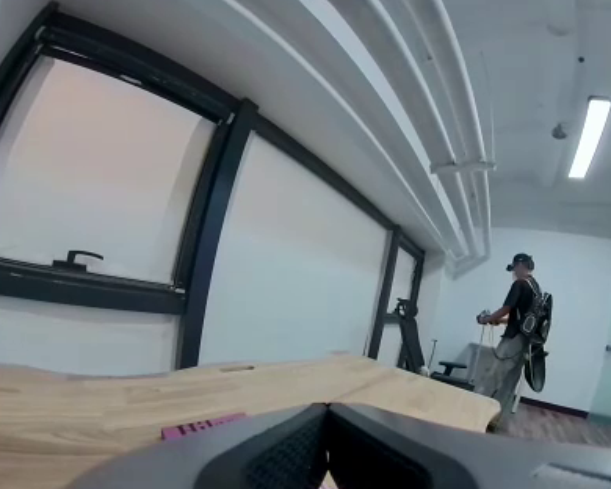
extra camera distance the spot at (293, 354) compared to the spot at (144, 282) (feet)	1.9
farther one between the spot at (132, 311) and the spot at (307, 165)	spot at (307, 165)
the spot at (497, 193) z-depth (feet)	10.7
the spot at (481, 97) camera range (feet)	6.4
